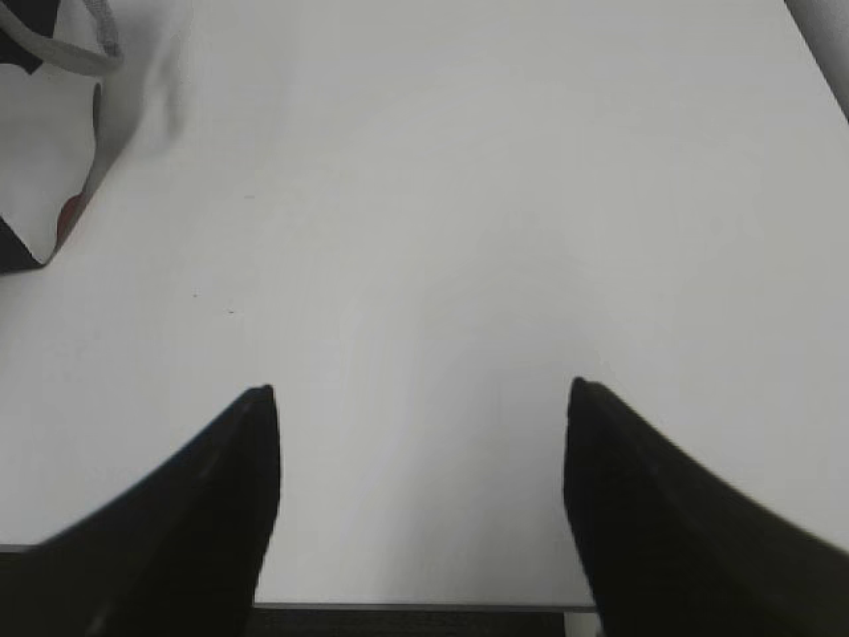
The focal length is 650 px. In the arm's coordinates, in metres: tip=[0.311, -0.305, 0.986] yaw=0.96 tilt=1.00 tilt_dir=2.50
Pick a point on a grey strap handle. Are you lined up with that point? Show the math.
Grey strap handle: at (77, 60)
Spot straight below the gripper: (395, 605)
Error right in the picture ≈ -0.194 m
Error up in the picture ≈ 0.293 m
Picture right, in the arm's axes = (cos(yaw), sin(yaw)) = (cos(0.96), sin(0.96)) = (0.574, 0.819)
Picture up, in the arm's axes = (-sin(yaw), cos(yaw)) = (-0.819, 0.574)
Move = error right × picture right + error up × picture up = -0.194 × (0.574, 0.819) + 0.293 × (-0.819, 0.574) = (-0.351, 0.009) m
Goal = tip + move = (0.311, -0.305) + (-0.351, 0.009) = (-0.040, -0.296) m
Length of the move = √((-0.351)² + 0.009²) = 0.351 m
Lined up (within 0.02 m)? 0.351 ≥ 0.02, so no
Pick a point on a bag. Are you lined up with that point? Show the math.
Bag: at (51, 76)
Spot straight below the gripper: (395, 605)
Error right in the picture ≈ -0.215 m
Error up in the picture ≈ 0.293 m
Picture right, in the arm's axes = (cos(yaw), sin(yaw)) = (cos(0.96), sin(0.96)) = (0.574, 0.819)
Picture up, in the arm's axes = (-sin(yaw), cos(yaw)) = (-0.819, 0.574)
Move = error right × picture right + error up × picture up = -0.215 × (0.574, 0.819) + 0.293 × (-0.819, 0.574) = (-0.363, -0.008) m
Goal = tip + move = (0.311, -0.305) + (-0.363, -0.008) = (-0.052, -0.313) m
Length of the move = √((-0.363)² + (-0.008)²) = 0.363 m
Lined up (within 0.02 m)? 0.363 ≥ 0.02, so no
